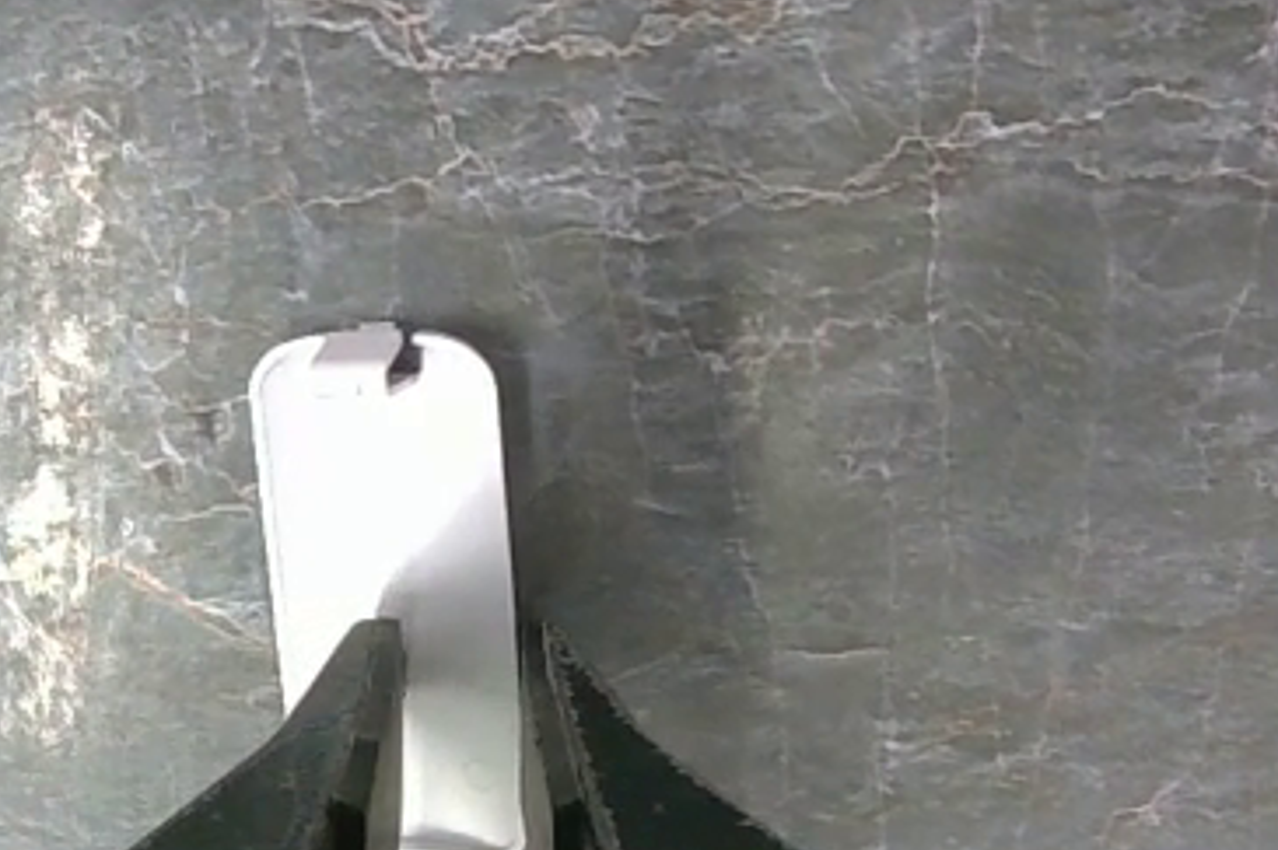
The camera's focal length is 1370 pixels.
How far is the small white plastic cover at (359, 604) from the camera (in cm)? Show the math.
True size ≈ 2.7 cm
Edges: (274, 612), (511, 591)
Size in pixels = √((511 - 274)² + (612 - 591)²) = 238 px
Distance from the camera = focal length × true size / size in pixels = 1370 × 2.7 / 238 = 15.5 cm
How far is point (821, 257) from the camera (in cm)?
14.0
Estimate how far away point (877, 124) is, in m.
0.136
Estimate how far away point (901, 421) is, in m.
0.144
